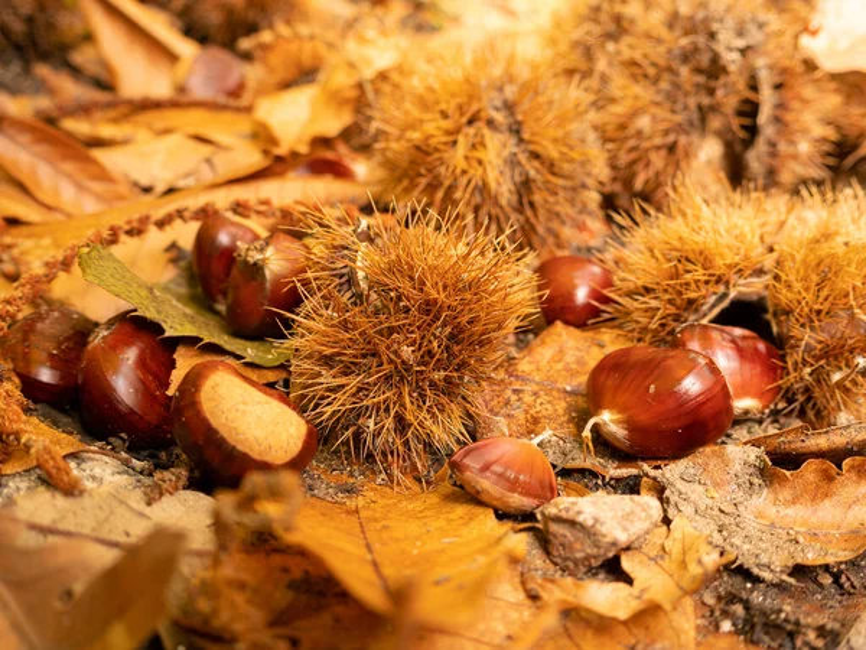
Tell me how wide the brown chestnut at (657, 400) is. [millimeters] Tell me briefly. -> The estimated width of the brown chestnut at (657, 400) is 31 mm.
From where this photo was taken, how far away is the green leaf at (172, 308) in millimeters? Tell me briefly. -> The camera is separated from the green leaf at (172, 308) by 266 mm.
